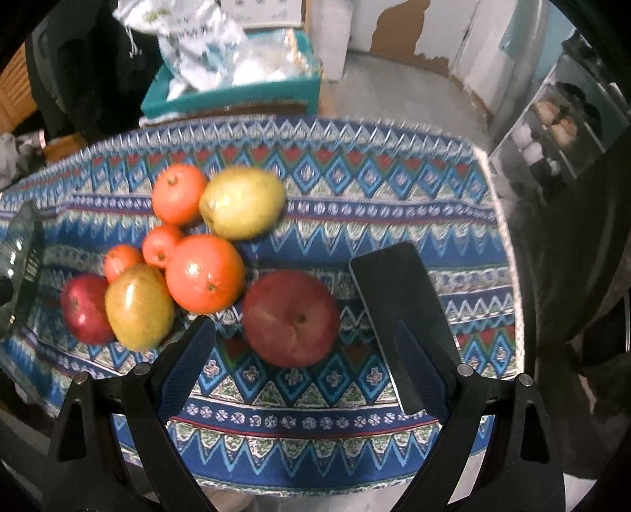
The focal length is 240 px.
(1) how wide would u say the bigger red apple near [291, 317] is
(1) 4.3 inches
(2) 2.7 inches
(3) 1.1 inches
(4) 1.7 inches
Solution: 2
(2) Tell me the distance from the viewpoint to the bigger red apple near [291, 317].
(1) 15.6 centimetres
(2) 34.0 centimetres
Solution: 1
